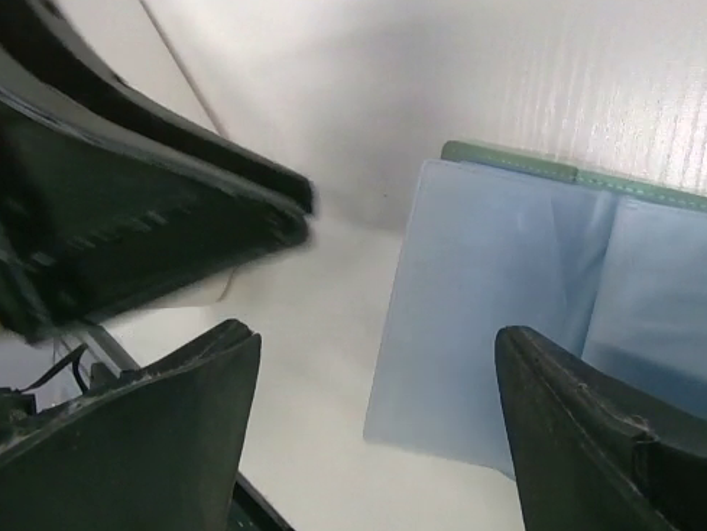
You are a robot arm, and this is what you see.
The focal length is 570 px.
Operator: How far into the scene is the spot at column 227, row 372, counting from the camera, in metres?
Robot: 0.122
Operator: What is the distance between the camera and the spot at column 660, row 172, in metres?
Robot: 0.153
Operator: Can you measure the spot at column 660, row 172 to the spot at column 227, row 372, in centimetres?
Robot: 12.7
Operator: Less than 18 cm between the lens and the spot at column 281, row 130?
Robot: no
